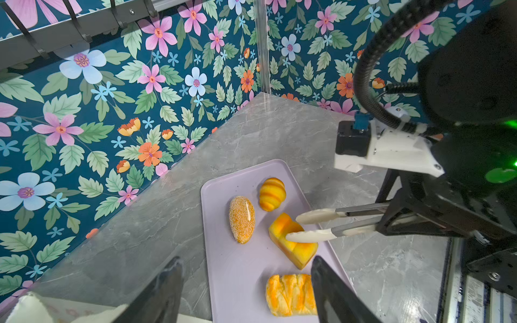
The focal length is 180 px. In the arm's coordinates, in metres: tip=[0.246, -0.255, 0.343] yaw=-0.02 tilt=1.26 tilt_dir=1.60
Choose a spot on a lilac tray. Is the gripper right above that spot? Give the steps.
Lilac tray: pixel (237, 268)
Going straight down, the gripper lands: below the image
Gap right in the image ≈ -0.071 m
Gap up in the image ≈ 0.099 m
Image right, in the arm's axes = (cos(yaw), sin(yaw)) = (cos(-0.02), sin(-0.02)) = (1.000, -0.020)
Image up, in the arm's axes = (-sin(yaw), cos(yaw)) = (0.020, 1.000)
Move = gap right * image right + gap up * image up = -0.071 * (1.000, -0.020) + 0.099 * (0.020, 1.000) = (-0.069, 0.100) m
Target = tip + move = (0.246, -0.255) + (-0.069, 0.100) = (0.177, -0.155) m
Distance to move = sqrt((-0.069)^2 + 0.100^2) = 0.121 m
Lined up (within 0.02 m)? 0.121 >= 0.02, so no
